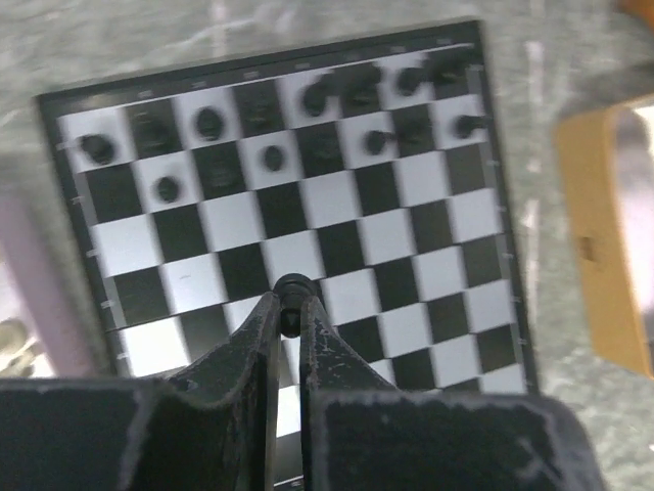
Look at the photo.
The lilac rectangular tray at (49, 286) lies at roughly 25.5 cm from the camera.
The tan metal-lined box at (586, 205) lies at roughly 31.3 cm from the camera.
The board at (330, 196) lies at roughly 28.2 cm from the camera.
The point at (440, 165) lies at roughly 29.5 cm from the camera.
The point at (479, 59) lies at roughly 29.5 cm from the camera.
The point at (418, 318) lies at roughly 30.1 cm from the camera.
